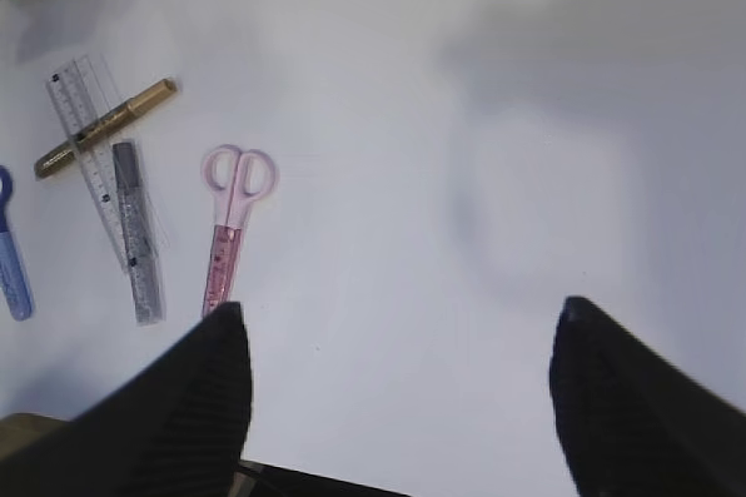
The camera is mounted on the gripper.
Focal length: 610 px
### quick check: the pink scissors at 227,230 left or right of the tool tip
left

### Please tell me the depth of the ruler at 80,113 as seen from the camera. Measure in mm. Leave out the unit.
462

### What's the left-right separation from the fingertips to the ruler at 80,113? Measure in mm.
229 left

### Would the pink scissors at 227,230 remain out ahead of the end effector after it moves 140 millimeters forward?
Yes.

